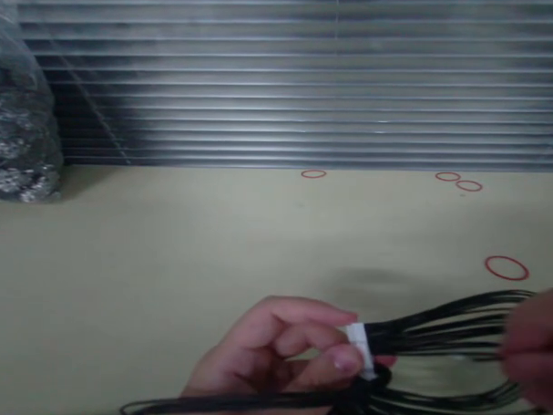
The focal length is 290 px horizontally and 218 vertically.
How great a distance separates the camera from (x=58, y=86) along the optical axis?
47.7 cm

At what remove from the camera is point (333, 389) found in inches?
4.62

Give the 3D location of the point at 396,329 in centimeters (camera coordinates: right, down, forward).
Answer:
(5.7, 7.6, 12.8)

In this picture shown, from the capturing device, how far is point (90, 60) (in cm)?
44.7

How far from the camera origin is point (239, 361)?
0.430ft

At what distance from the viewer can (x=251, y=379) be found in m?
0.130

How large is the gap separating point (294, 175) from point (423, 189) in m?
0.197

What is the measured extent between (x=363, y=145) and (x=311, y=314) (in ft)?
1.285

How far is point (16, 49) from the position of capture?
37.0cm

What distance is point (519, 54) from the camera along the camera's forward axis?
1.103 feet

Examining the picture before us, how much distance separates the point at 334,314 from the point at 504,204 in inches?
13.52

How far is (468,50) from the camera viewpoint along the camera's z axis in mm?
344

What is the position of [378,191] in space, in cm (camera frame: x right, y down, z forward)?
(14.9, -3.1, 39.9)

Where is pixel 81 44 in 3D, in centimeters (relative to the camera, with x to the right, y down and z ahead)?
(-25.2, -28.8, 43.1)

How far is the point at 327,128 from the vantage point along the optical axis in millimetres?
447
